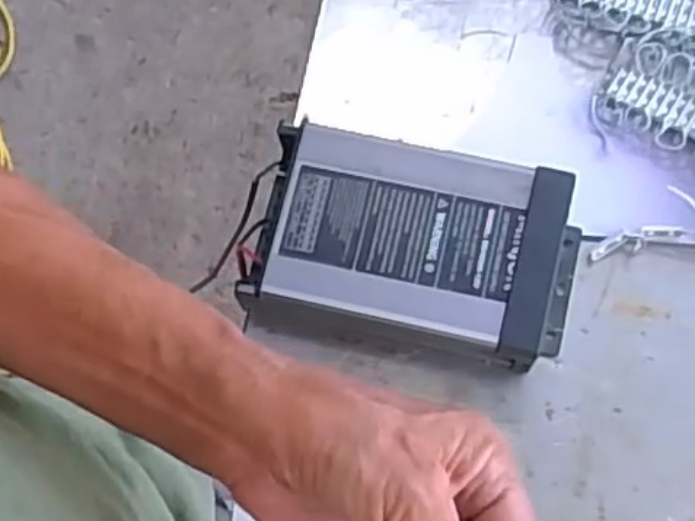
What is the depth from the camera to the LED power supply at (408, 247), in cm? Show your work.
Edge pixels: (237, 257), (565, 320)
Physical span across the view ~ 19.7 cm
Span in pixels = sqrt((565 - 237)**2 + (320 - 257)**2) = 334 px
Focal length ~ 880 px
Distance from the camera = focal length * physical span / span in pixels = 880 * 19.7 / 334 = 51.9 cm
